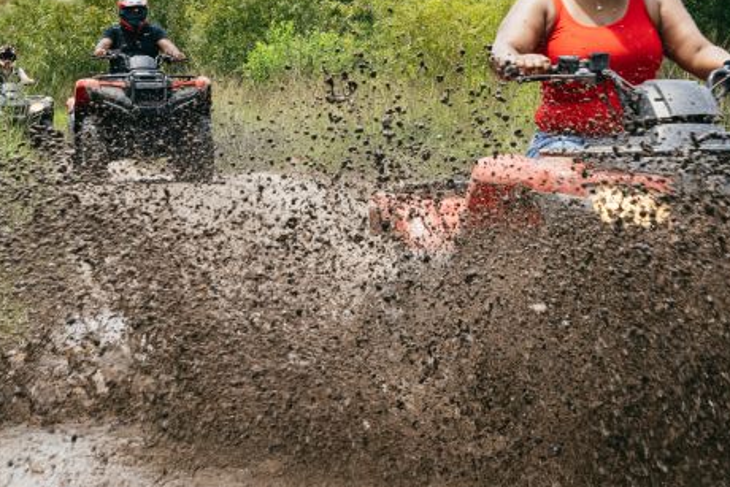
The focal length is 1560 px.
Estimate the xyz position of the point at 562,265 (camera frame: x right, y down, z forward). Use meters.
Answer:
(0.68, 0.08, 5.38)

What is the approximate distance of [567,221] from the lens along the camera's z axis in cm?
543

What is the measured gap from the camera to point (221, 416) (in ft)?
20.7

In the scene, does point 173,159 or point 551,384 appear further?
point 173,159

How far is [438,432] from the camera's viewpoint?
18.7 ft

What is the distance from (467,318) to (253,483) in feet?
3.43

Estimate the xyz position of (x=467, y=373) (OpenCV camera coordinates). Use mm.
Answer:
(366, 465, 5600)

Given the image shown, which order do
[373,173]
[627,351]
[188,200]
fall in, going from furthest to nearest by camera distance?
1. [373,173]
2. [188,200]
3. [627,351]

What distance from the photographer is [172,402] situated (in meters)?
6.46

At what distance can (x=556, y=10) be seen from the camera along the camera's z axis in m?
6.80

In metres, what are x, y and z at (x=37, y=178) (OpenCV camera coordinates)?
(-1.70, -0.34, 8.35)

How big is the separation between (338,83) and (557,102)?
53.3 ft

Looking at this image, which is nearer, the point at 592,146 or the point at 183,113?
the point at 592,146

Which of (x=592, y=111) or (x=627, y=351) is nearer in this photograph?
(x=627, y=351)

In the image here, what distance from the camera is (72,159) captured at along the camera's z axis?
47.9 feet

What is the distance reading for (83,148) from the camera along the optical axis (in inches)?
593

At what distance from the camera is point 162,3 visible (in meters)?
42.2

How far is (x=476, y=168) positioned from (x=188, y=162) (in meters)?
9.75

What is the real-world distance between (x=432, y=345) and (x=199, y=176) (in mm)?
9798

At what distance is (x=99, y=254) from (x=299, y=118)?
12.8 metres

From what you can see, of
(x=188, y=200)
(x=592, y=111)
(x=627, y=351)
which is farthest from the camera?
(x=188, y=200)

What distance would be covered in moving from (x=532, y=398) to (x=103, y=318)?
128 inches

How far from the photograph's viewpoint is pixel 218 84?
30280 millimetres
